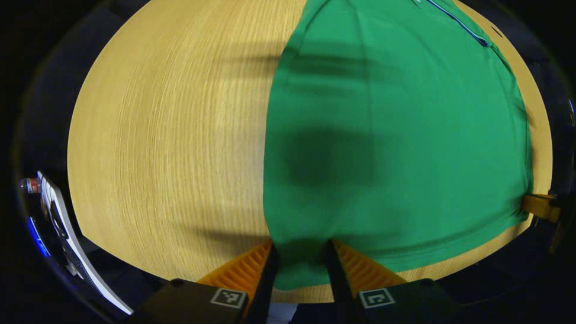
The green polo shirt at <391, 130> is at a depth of 120 mm.
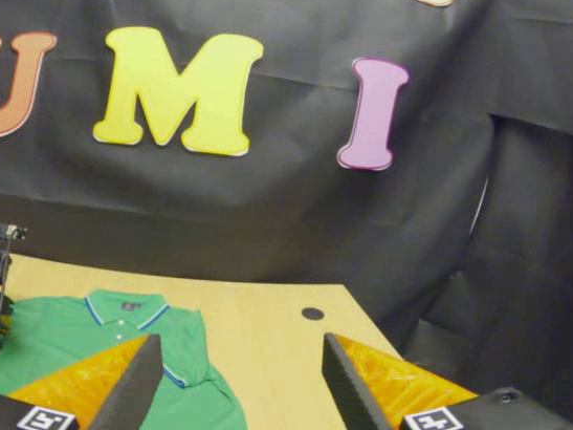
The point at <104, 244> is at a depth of 732 mm.
